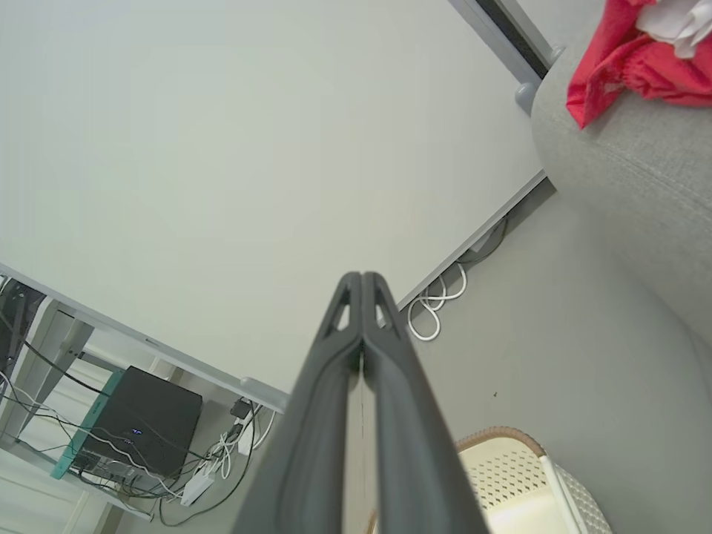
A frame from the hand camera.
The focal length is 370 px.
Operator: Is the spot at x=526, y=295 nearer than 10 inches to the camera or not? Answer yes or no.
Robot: No
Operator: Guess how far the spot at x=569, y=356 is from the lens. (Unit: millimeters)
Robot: Roughly 563 millimeters
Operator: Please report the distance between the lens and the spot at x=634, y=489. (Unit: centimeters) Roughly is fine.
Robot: Roughly 41 centimeters
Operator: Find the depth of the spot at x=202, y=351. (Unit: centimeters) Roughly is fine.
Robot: Roughly 95 centimeters
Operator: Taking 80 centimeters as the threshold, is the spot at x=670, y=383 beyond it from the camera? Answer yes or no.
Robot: No
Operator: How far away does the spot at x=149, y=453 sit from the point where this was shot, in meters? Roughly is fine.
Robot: Roughly 1.76 meters
